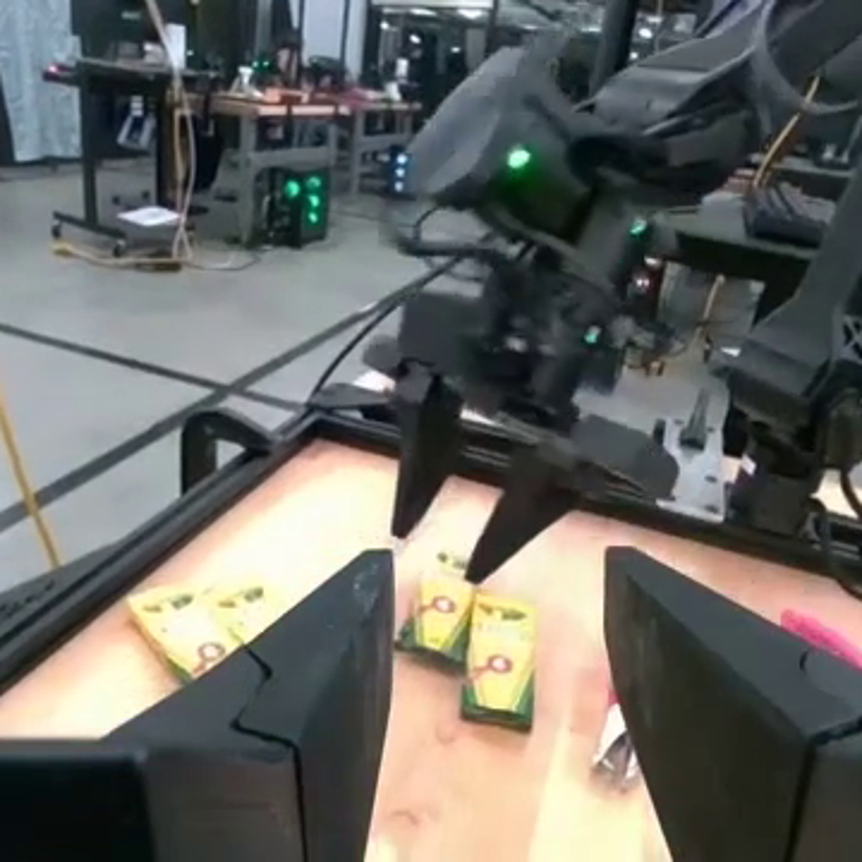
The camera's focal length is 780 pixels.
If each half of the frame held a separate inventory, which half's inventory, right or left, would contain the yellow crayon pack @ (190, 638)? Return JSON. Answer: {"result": "left"}
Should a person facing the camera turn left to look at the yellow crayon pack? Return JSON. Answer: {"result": "no"}
